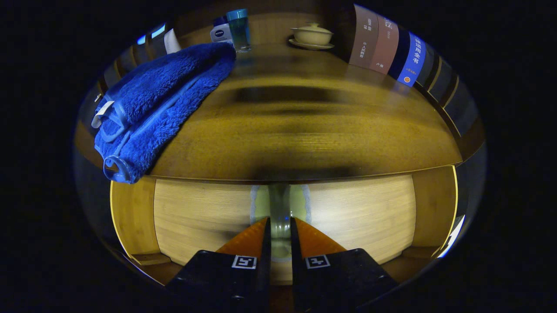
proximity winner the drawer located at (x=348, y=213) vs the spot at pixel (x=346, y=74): drawer located at (x=348, y=213)
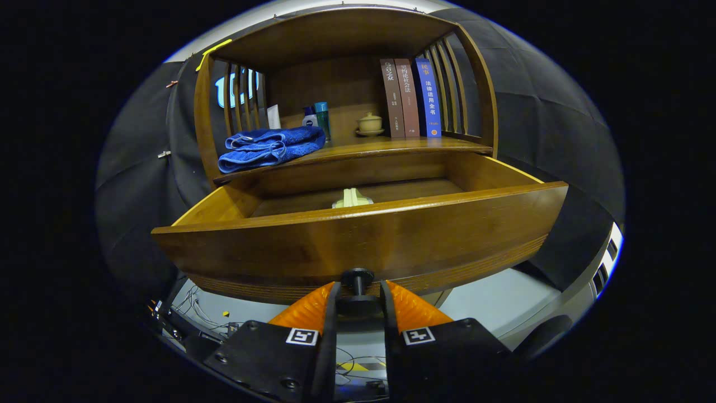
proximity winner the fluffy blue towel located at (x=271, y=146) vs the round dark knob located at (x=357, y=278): round dark knob
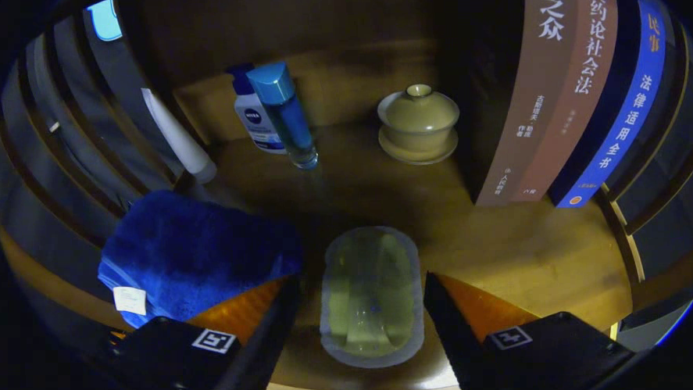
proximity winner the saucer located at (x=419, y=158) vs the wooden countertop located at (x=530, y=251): wooden countertop
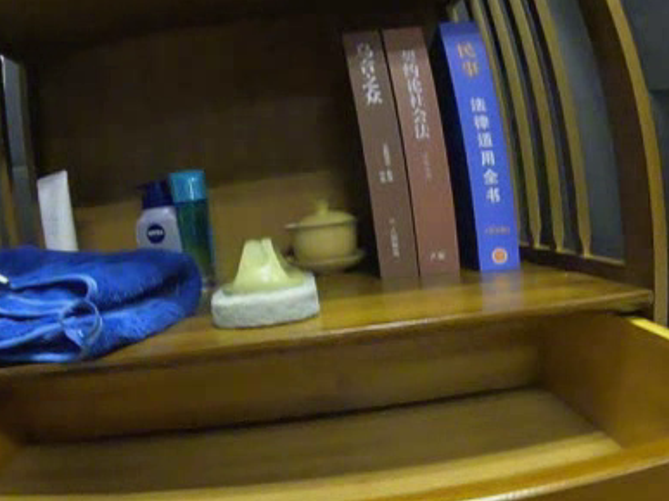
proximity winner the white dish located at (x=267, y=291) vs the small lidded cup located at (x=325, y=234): white dish
